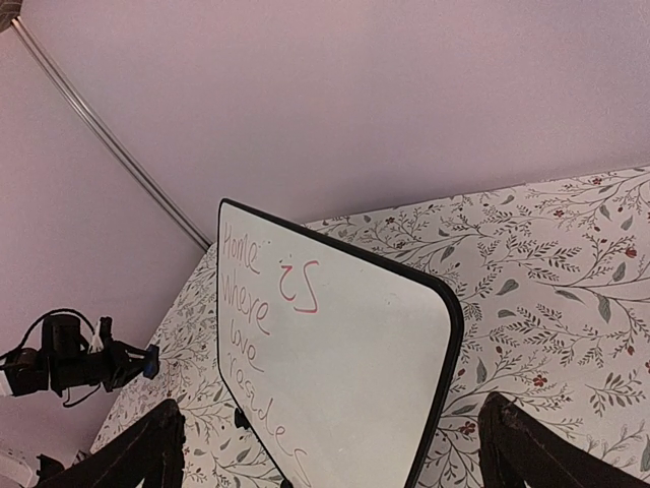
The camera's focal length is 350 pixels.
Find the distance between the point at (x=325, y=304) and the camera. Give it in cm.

25.9 cm

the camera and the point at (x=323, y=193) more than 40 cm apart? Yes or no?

Yes

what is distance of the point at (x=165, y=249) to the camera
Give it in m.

0.946 m

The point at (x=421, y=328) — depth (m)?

0.178 m

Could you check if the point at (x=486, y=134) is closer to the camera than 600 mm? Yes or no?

Yes

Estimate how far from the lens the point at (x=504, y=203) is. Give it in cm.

49.3 cm

